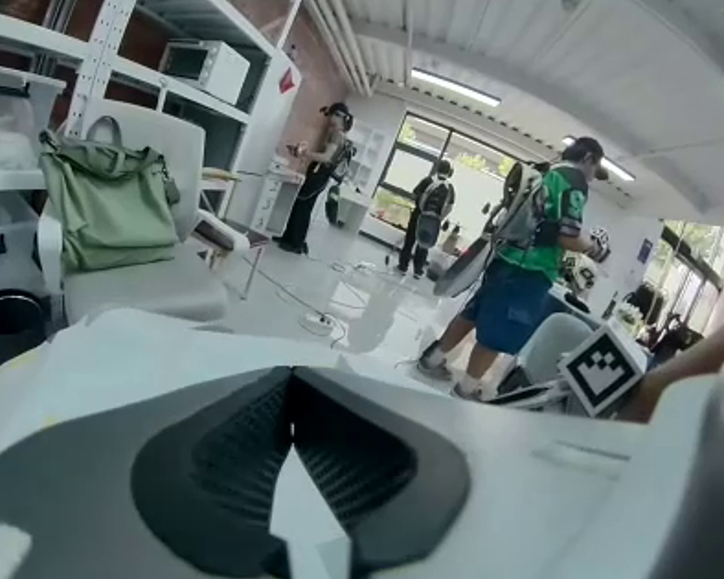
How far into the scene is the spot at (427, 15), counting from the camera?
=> 2125 mm
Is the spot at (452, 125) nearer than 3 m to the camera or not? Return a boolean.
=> false
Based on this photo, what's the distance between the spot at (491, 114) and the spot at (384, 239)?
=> 2905 mm
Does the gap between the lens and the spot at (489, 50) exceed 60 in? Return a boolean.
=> true
